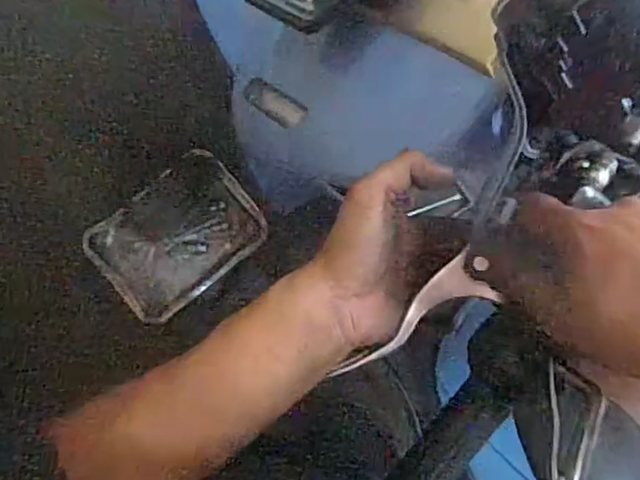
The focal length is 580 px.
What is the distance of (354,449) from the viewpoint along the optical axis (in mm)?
359

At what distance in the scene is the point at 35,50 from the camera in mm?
1253

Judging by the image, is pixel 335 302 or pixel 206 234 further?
pixel 206 234

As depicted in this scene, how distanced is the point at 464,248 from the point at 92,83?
117.4 centimetres

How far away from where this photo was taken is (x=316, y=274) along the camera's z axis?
33.8 centimetres

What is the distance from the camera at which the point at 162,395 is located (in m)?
0.328

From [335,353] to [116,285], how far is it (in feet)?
3.067

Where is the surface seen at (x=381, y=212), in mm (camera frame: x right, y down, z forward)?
(36, -16, 334)

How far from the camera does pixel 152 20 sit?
50.02 inches

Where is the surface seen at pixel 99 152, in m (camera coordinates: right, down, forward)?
(-0.509, -0.203, 1.309)

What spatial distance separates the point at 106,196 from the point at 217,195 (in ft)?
0.942

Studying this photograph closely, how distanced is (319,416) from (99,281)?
0.928 m

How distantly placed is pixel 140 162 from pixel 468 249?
1079 mm

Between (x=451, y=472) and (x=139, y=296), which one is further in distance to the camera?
(x=139, y=296)

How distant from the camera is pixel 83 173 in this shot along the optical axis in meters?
1.301

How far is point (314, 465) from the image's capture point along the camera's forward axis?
348 millimetres

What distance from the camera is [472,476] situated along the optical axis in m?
0.355

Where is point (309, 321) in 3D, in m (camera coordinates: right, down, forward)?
(-0.006, 0.048, 0.335)

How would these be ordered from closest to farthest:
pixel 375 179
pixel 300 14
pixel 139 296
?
pixel 375 179 → pixel 300 14 → pixel 139 296

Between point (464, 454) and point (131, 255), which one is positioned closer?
point (464, 454)

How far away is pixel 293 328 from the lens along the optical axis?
334 millimetres

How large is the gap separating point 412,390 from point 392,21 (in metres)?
0.305

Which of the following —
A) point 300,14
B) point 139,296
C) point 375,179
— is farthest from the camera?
point 139,296
